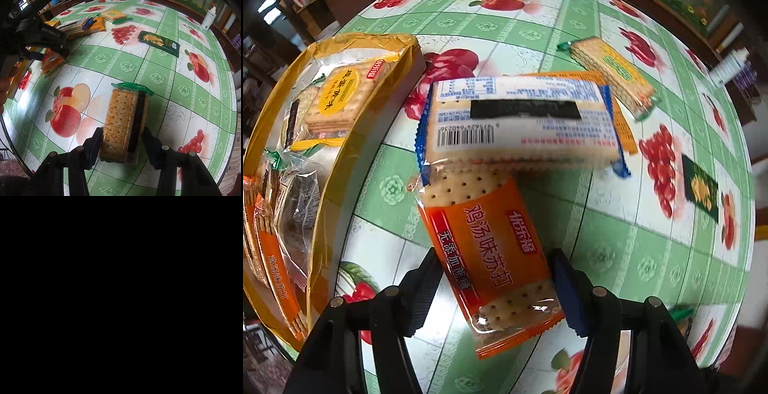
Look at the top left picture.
[request] Between the spot at pixel x=84, y=122 and the dark green pack at pixel x=160, y=42, which is further from where the shot was taken?
[reply] dark green pack at pixel x=160, y=42
[request] does the camera sit more than 9 inches from the spot at pixel x=151, y=93
[reply] No
[request] What is the distance between the camera and the orange pack at pixel x=51, y=62? I need it in inches. Digits only.
[reply] 5.7
[request] In this picture, how far from the camera is the spot at pixel x=104, y=106? I need it in inches. Digits only.
[reply] 5.2
[request] What's the range from the camera to the spot at pixel x=132, y=84? I need it in inches. Digits only.
[reply] 4.7
[request] the depth at the green-ended cracker pack at pixel x=124, y=120? I need it in inches. Digits only.
[reply] 4.1
[request] At what distance from the camera does the spot at pixel x=74, y=80 appear? I need it in inches. Digits only.
[reply] 5.8
[request] the depth at the spot at pixel x=159, y=132? I need it in inches. Digits only.
[reply] 4.6
